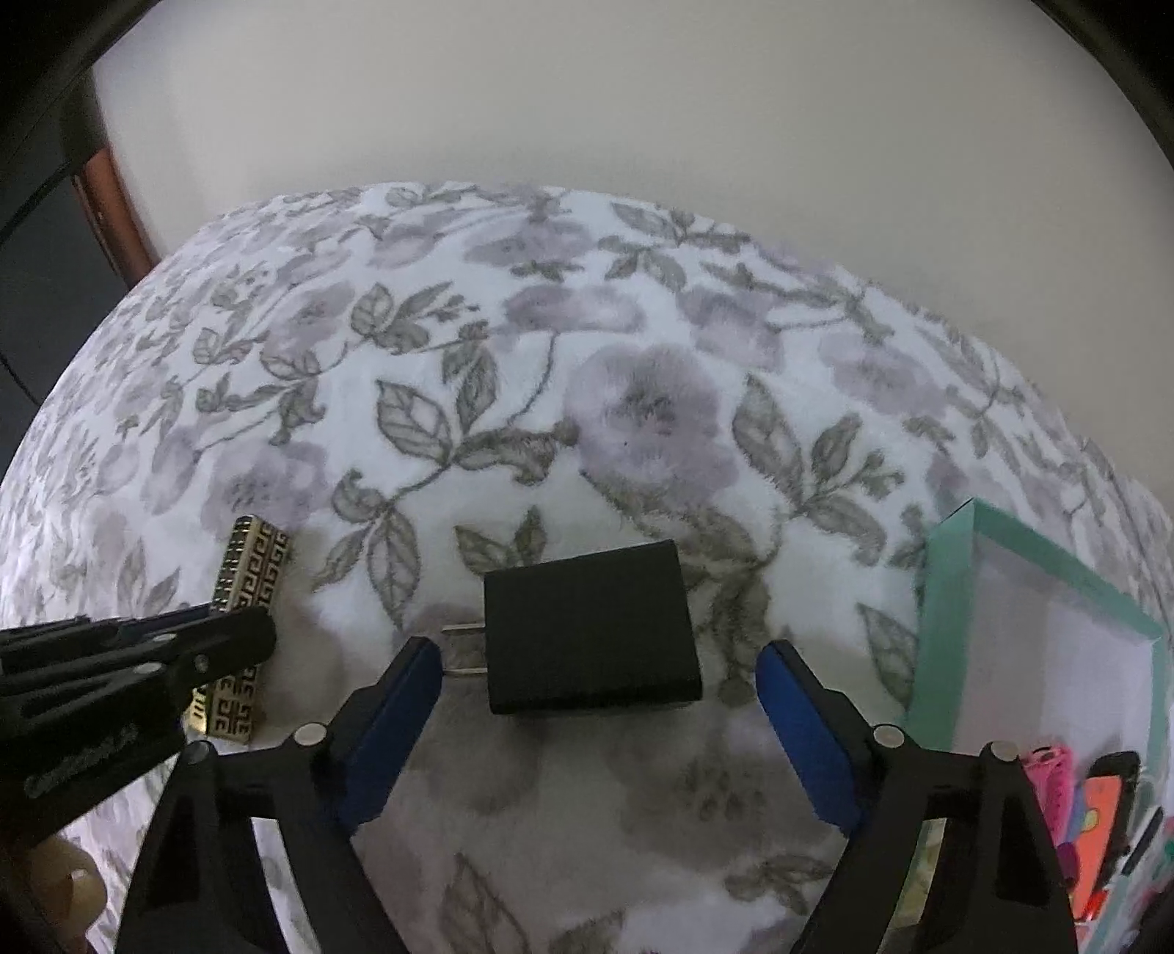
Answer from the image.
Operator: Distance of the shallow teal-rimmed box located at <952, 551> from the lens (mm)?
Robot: 121 mm
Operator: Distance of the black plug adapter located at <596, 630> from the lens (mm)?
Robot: 105 mm
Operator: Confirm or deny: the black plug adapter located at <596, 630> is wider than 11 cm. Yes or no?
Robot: no
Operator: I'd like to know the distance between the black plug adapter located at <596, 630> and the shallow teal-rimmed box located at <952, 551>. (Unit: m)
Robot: 0.126 m
